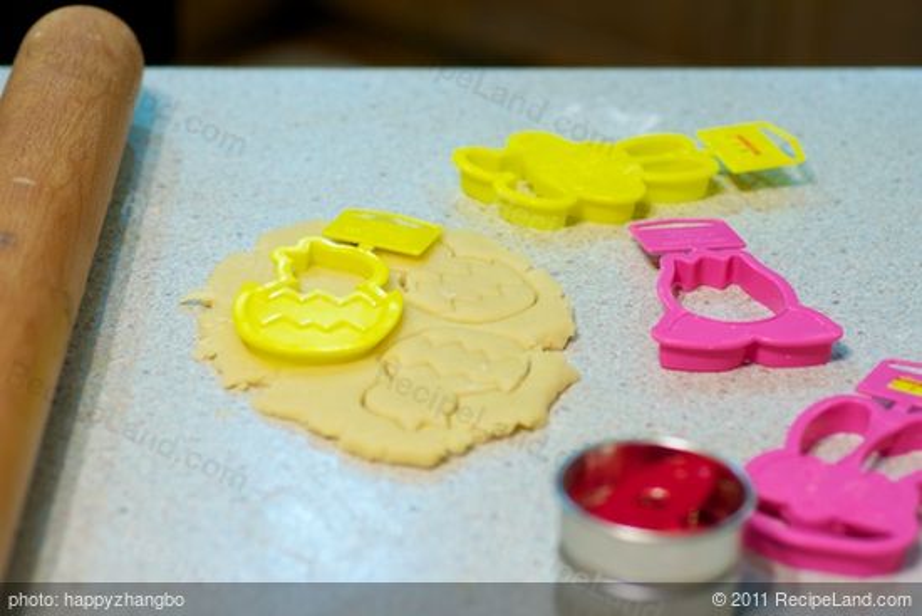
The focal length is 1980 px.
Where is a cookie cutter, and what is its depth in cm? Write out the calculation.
Location: (614, 172)
Edges: (463, 188), (802, 151)
Size in pixels = √((802 - 463)² + (188 - 151)²) = 341 px
True size ≈ 19.0 cm
Depth = focal length × true size / size in pixels = 1980 × 19.0 / 341 = 110.3 cm
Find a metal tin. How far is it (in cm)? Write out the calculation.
Location: (652, 511)
Edges: (564, 506), (748, 516)
Size in pixels = √((748 - 564)² + (516 - 506)²) = 184 px
True size ≈ 7.5 cm
Depth = focal length × true size / size in pixels = 1980 × 7.5 / 184 = 80.7 cm
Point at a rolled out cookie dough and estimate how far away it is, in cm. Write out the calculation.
Location: (424, 363)
Edges: (196, 353), (562, 353)
Size in pixels = 562 - 196 = 366 px
True size ≈ 17.0 cm
Depth = focal length × true size / size in pixels = 1980 × 17.0 / 366 = 92.0 cm
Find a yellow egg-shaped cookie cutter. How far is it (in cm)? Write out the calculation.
Location: (322, 309)
Edges: (250, 348), (429, 224)
Size in pixels = √((429 - 250)² + (348 - 224)²) = 218 px
True size ≈ 10.5 cm
Depth = focal length × true size / size in pixels = 1980 × 10.5 / 218 = 95.4 cm
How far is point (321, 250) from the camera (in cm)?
100.8
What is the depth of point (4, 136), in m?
1.022
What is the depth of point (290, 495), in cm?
85.7
